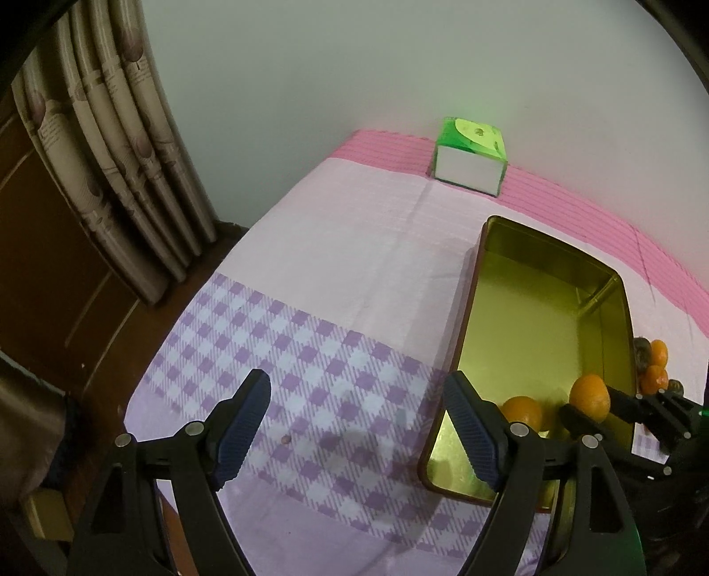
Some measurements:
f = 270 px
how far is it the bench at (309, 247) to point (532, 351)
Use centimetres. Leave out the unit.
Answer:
23.6
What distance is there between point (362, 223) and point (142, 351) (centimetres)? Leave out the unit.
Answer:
100.0
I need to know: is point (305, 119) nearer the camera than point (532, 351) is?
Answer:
No.
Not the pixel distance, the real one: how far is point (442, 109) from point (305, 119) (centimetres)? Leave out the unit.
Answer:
28.5
